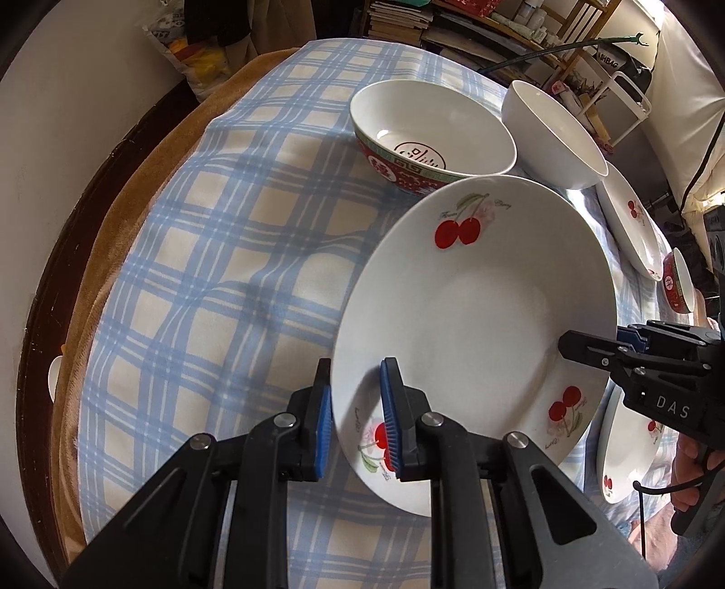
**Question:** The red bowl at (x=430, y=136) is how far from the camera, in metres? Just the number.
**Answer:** 0.197

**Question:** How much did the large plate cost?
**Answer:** The photo can't tell me what the plate cost.

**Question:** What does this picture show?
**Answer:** Black gripper jaws are at a large white dish decorated with red fruit, with more dishes around it on a checked cloth.

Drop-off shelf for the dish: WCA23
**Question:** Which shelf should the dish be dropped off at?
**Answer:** Shelf WCA23

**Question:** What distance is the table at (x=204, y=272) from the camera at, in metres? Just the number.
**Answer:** 0.162

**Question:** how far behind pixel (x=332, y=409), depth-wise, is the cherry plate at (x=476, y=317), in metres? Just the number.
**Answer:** 0.042

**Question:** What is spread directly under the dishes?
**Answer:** Tablecloth

